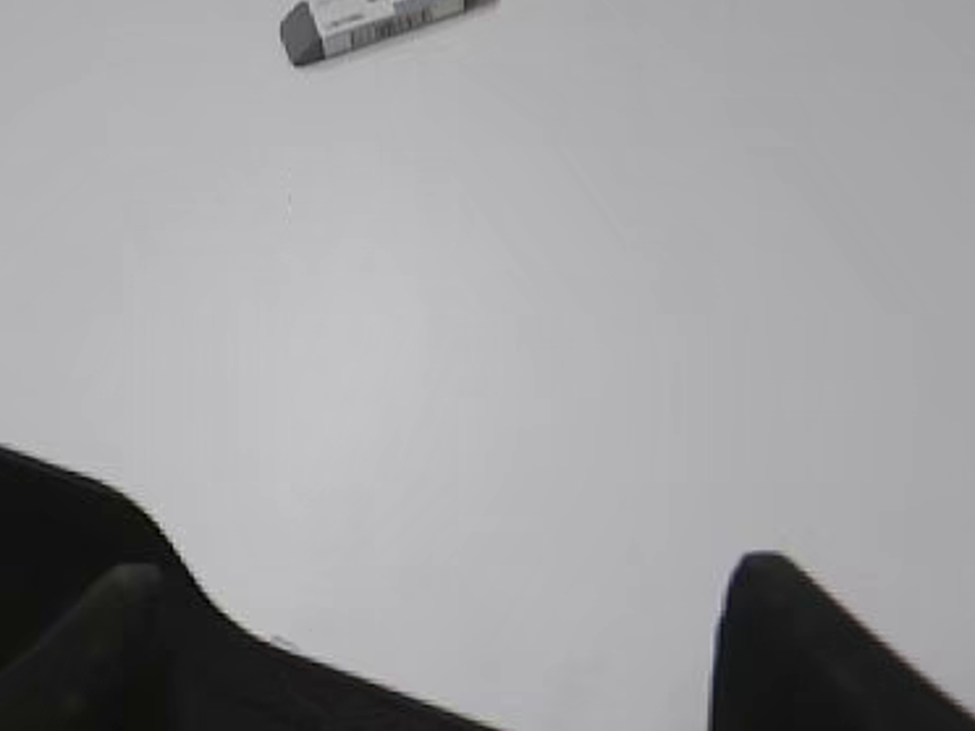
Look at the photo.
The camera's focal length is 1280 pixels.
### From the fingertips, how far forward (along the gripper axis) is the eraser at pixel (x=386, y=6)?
29.0 centimetres.

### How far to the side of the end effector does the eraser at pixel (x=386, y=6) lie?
1.4 centimetres left.

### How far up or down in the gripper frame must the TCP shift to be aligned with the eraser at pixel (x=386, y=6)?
2.0 centimetres up.

